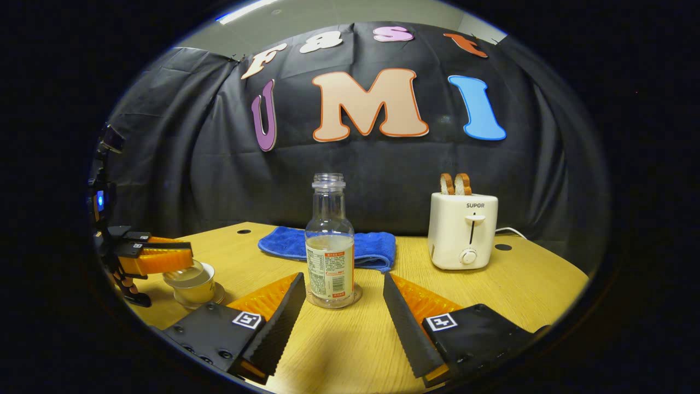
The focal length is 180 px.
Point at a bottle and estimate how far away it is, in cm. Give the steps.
Position in the image: (334, 290)
Endpoints: (306, 241), (353, 239)
Span in pixels = √((353 - 306)² + (241 - 239)²) = 47 px
Real span ≈ 5.4 cm
Depth = focal length · real span / span in pixels = 180 · 5.4 / 47 = 20.7 cm
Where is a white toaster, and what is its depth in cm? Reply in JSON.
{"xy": [462, 214], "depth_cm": 26.3}
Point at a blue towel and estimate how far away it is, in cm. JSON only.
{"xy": [283, 244], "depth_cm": 42.1}
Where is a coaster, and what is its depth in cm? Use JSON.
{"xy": [220, 293], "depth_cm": 17.7}
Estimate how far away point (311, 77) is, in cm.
54.2
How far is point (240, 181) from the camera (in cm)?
72.3
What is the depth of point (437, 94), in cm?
42.0
